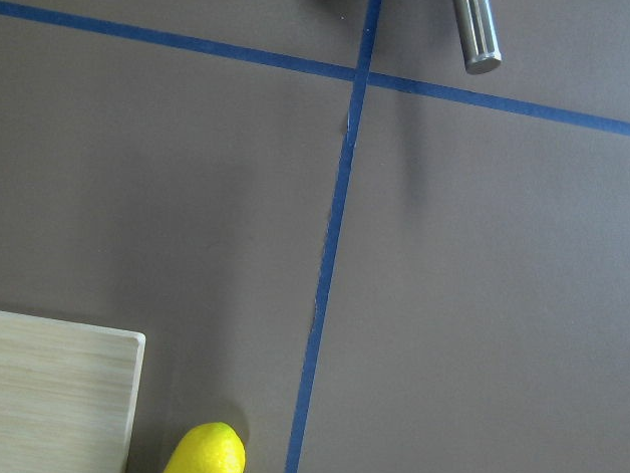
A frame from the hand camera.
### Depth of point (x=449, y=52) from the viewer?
Roughly 37.0 cm from the viewpoint.

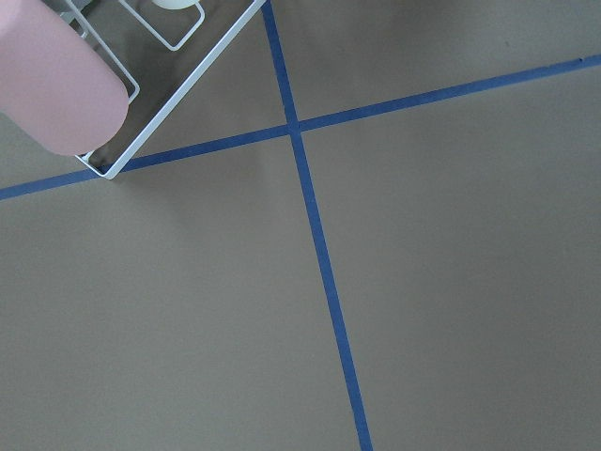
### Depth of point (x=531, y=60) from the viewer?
Roughly 39.2 cm from the viewpoint.

